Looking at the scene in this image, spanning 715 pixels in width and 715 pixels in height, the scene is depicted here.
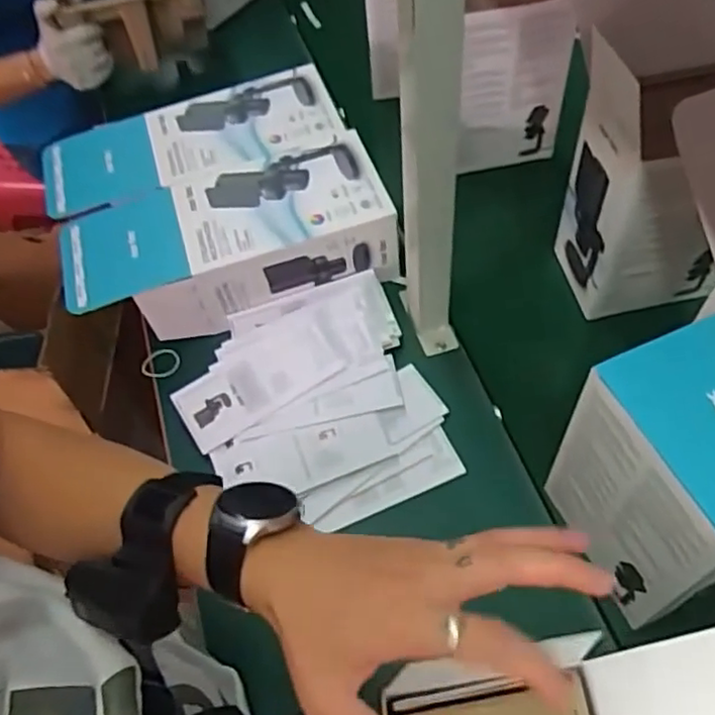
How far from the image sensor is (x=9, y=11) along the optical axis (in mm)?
1006

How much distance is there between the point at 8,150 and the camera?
1331 millimetres

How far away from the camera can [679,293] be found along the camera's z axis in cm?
76.7

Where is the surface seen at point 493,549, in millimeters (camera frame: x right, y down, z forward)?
(68, 97, 333)

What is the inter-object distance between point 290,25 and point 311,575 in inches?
44.63

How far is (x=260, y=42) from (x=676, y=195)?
83.2 cm

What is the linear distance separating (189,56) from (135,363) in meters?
0.550

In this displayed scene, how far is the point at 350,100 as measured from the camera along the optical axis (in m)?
1.071

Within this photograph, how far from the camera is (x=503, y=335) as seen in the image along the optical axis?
1.037 m

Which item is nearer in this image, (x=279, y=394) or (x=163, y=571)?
(x=163, y=571)

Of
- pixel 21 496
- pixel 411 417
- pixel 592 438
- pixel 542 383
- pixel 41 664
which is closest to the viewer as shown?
pixel 41 664

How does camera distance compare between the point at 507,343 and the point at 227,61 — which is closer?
the point at 507,343

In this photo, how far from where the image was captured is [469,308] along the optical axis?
40.81 inches

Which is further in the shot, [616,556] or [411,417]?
[411,417]

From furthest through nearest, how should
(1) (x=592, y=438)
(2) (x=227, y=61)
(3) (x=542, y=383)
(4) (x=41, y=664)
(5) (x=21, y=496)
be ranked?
(2) (x=227, y=61) → (3) (x=542, y=383) → (1) (x=592, y=438) → (5) (x=21, y=496) → (4) (x=41, y=664)

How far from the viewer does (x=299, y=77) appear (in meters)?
0.879

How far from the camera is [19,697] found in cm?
32.3

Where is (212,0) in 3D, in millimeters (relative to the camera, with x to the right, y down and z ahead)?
(-255, -627, 1165)

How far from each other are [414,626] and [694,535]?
0.222m

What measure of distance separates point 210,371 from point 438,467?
0.885ft

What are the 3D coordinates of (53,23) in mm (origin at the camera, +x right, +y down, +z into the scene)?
(-438, -480, 954)

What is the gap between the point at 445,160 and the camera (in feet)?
2.766

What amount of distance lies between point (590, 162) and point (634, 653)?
51.1 centimetres
